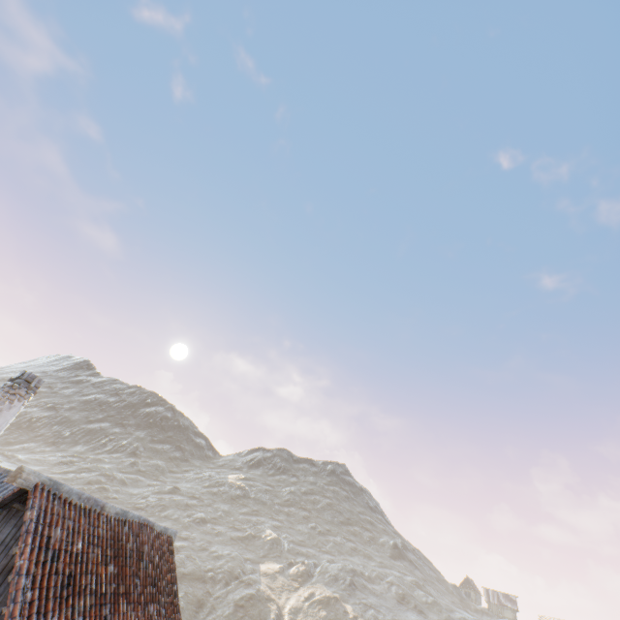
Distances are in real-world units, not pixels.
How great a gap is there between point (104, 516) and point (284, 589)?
4772 cm

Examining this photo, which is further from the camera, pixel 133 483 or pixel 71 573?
pixel 133 483

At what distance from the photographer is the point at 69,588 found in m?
6.42

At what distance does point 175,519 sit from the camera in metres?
53.6

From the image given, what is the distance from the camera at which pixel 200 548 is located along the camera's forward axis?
45.9 metres

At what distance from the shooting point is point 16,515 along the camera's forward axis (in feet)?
20.7

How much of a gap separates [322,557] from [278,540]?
29.7ft

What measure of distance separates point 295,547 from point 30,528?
64.6m

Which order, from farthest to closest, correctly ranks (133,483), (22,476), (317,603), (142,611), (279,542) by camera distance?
(133,483)
(279,542)
(317,603)
(142,611)
(22,476)

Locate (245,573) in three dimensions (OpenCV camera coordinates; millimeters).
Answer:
(-9092, 37119, 43750)

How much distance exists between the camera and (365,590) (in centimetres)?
4838

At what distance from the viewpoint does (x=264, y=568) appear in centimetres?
4719

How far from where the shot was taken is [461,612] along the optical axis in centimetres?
5756

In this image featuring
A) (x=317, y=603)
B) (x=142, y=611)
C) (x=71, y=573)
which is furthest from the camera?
(x=317, y=603)

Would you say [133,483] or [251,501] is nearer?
[133,483]

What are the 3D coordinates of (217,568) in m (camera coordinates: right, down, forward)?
(-12.61, 35.19, 42.25)

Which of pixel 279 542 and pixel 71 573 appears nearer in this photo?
pixel 71 573

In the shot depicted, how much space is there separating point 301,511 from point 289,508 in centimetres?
330

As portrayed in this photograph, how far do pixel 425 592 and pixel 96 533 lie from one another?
74.6 meters

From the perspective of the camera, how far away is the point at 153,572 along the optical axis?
9727mm

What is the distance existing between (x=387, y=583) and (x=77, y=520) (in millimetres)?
65856

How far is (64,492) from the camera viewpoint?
714cm

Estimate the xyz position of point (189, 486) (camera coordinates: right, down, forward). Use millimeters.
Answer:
(-28085, 41169, 72188)
